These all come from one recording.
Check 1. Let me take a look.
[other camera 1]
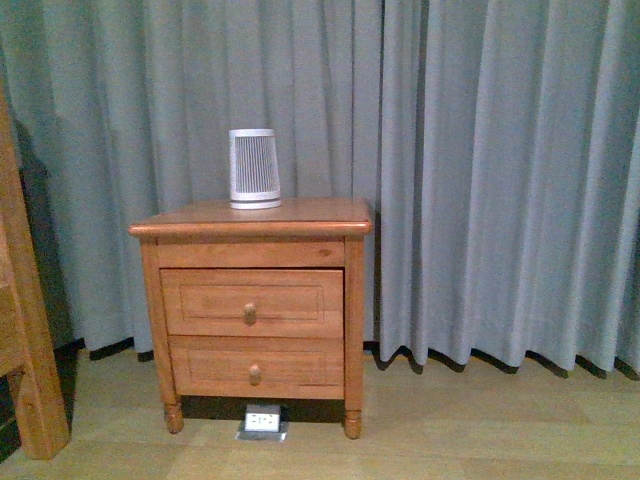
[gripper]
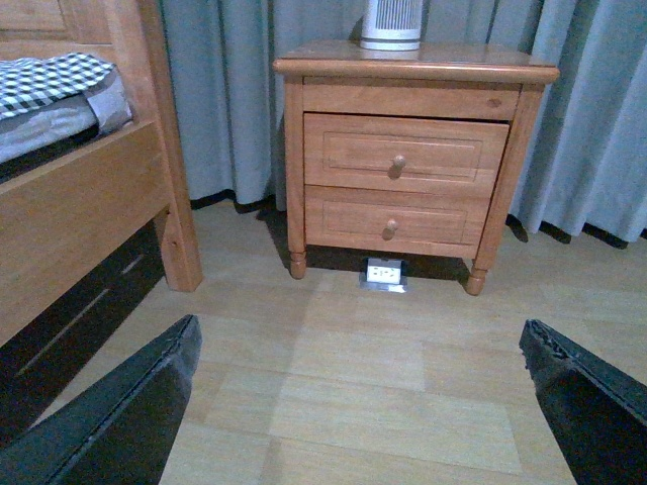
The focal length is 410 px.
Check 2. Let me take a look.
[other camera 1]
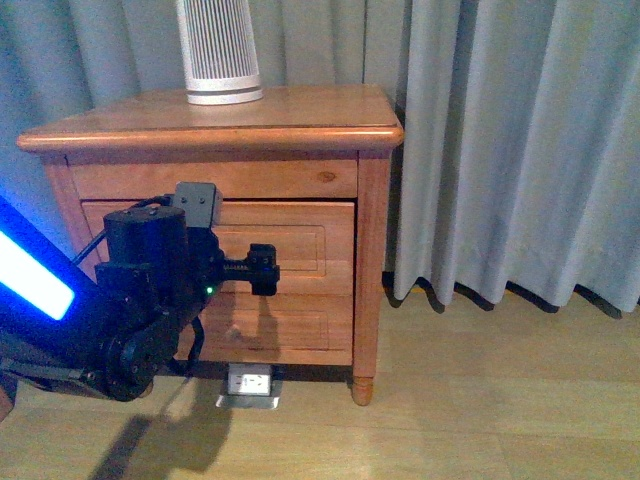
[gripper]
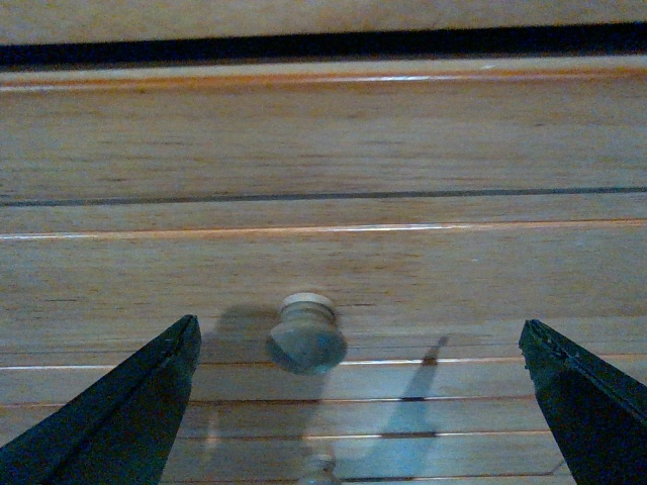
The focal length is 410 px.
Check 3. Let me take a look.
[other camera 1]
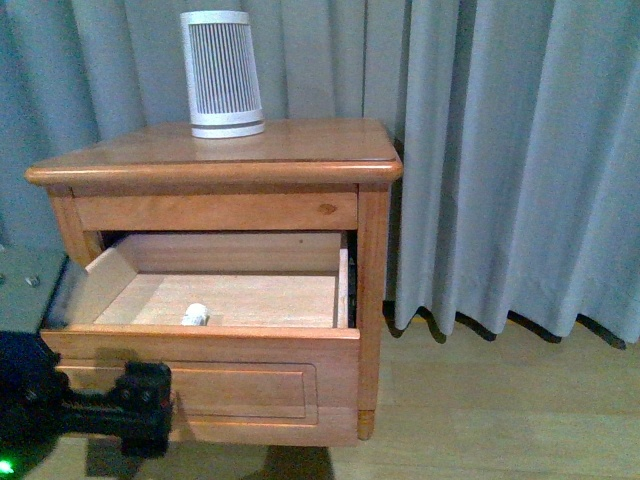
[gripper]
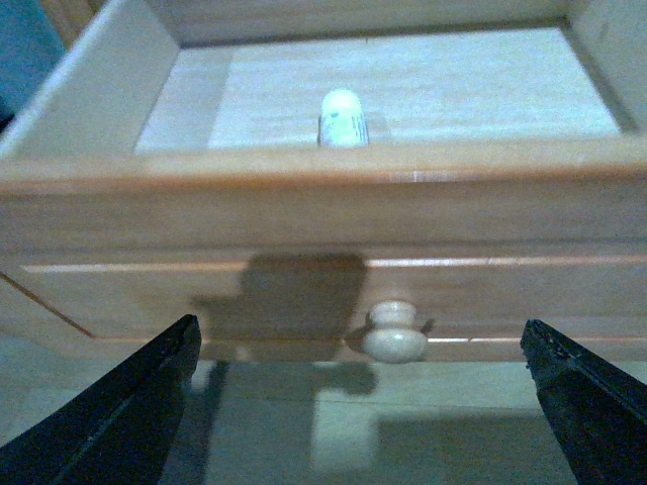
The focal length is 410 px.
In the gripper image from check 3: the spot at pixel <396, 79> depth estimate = 0.314 metres
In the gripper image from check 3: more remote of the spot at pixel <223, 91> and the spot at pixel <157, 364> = the spot at pixel <223, 91>
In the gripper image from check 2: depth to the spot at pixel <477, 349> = 0.148 metres
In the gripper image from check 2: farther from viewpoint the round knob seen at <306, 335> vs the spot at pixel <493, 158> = the round knob seen at <306, 335>
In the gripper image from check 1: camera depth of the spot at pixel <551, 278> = 0.998 metres
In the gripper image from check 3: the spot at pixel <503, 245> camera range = 0.122 metres
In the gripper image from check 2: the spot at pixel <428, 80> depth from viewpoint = 0.079 metres
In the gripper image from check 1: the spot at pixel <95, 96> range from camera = 0.588 metres
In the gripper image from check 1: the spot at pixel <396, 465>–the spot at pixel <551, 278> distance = 0.660 metres
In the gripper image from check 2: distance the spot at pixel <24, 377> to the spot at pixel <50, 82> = 0.135 metres
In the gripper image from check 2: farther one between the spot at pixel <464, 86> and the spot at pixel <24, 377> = the spot at pixel <24, 377>
